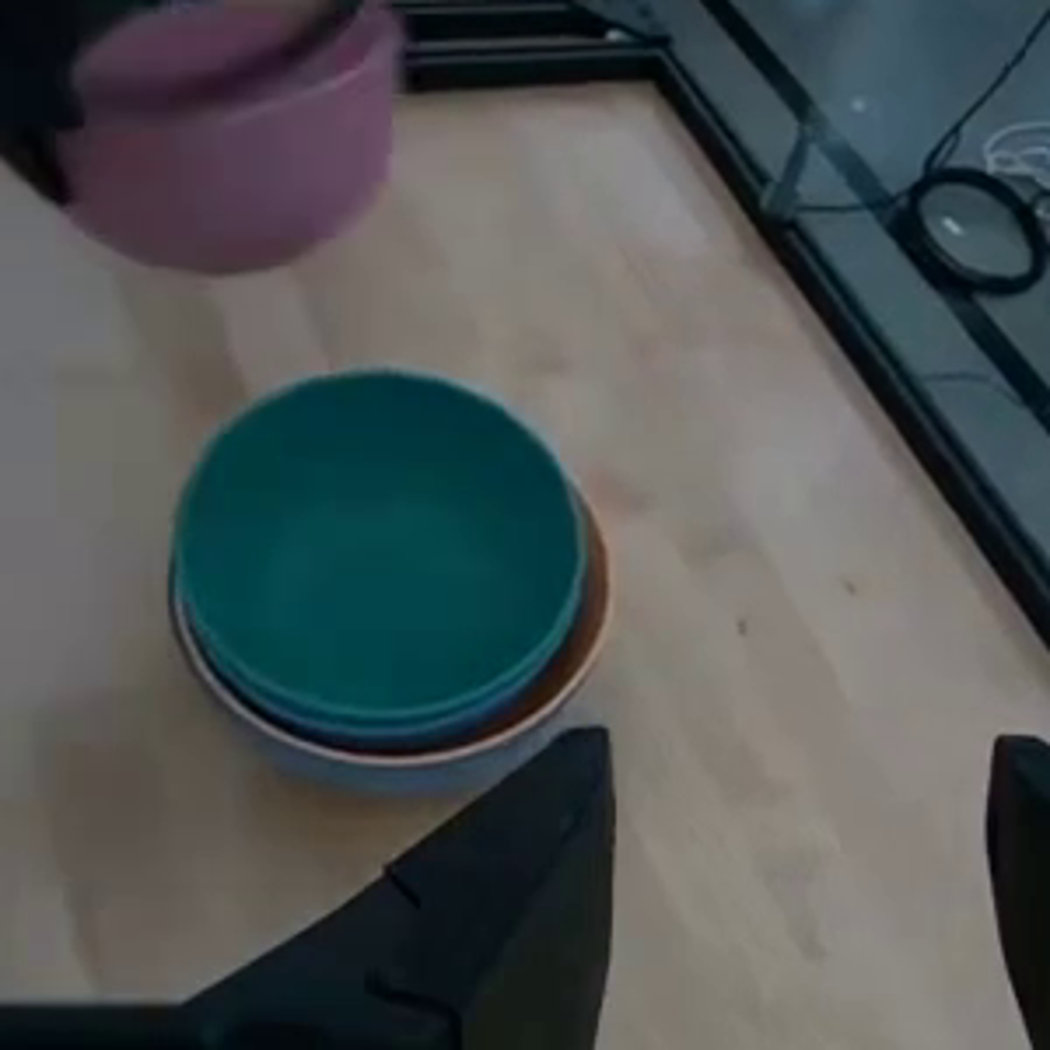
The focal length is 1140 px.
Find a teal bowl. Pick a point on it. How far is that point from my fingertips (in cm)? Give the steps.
Where the fingertips would meet: pixel (785, 788), depth ≈ 10.9 cm
Teal bowl: pixel (379, 547), depth ≈ 47.0 cm
Ahead = object depth − fingertip depth = 47.0 − 10.9 = 36.1 cm
Right of the fingertips ≈ -13.2 cm
Down from the fingertips ≈ -3.8 cm
Straight-line distance = √(ahead² + right² + down²) = √(36.1² + (-13.2)² + (-3.8)²) = 38.6 cm
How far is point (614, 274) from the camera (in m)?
0.690
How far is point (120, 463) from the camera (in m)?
0.529
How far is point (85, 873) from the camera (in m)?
0.425
